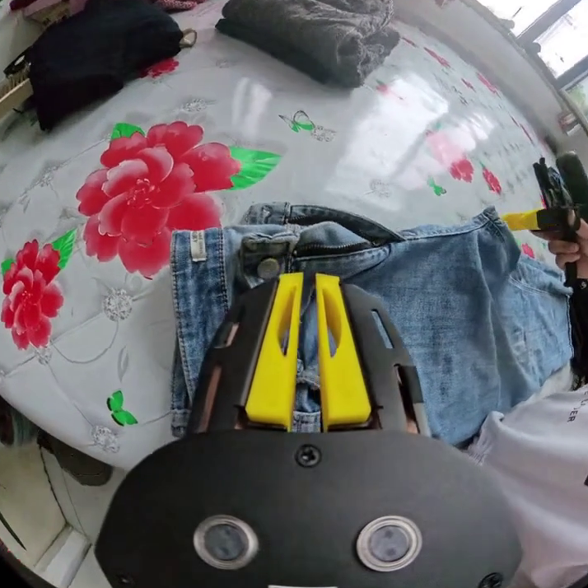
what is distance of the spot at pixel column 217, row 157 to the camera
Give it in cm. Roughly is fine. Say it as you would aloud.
twenty-five centimetres

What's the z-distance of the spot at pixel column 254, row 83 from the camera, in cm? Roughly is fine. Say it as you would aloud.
twenty-nine centimetres

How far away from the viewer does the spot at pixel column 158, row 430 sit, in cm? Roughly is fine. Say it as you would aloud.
nineteen centimetres

